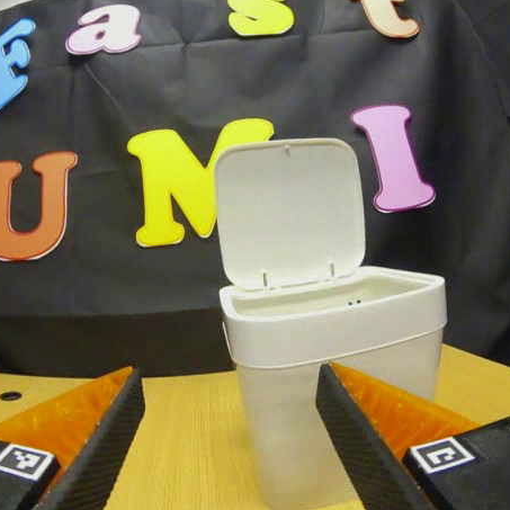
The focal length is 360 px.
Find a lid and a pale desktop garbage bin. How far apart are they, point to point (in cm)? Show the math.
Lid: at (288, 181), depth ≈ 42.2 cm
Pale desktop garbage bin: at (368, 333), depth ≈ 22.7 cm
Offset in the image plane ≈ 14.6 cm
Depth offset = 42.2 − 22.7 = 19.5 cm
Total distance = √(offset in the image plane² + depth offset²) = √(14.6² + 19.5²) = 24.4 cm
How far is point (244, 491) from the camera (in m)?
0.298
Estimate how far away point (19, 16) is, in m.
0.826
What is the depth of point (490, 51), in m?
0.795
